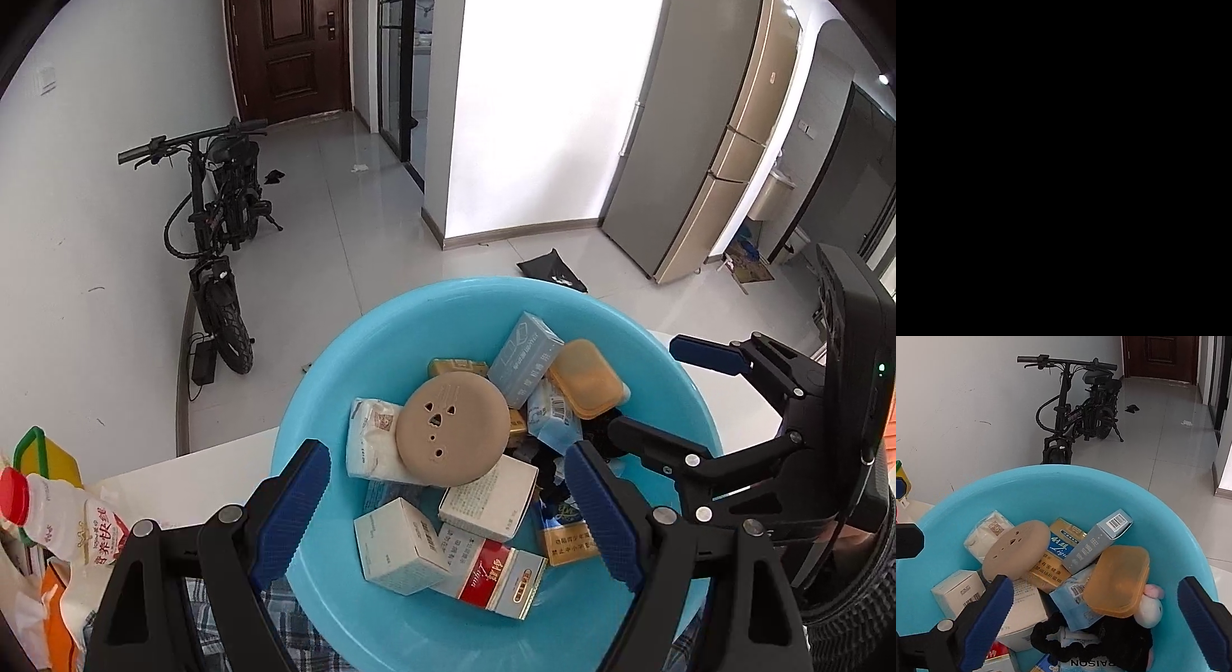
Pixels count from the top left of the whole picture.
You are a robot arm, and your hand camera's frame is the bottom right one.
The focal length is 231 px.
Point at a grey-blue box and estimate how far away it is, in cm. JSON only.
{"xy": [1101, 539], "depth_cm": 18.8}
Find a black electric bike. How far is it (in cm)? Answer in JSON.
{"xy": [1079, 410], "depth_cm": 130.3}
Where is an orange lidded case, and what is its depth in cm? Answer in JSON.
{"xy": [1118, 583], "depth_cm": 16.5}
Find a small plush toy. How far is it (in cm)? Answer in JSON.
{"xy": [1149, 607], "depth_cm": 16.0}
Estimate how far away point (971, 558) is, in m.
0.257
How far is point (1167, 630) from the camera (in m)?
0.156
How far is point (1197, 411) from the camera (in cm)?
231.0
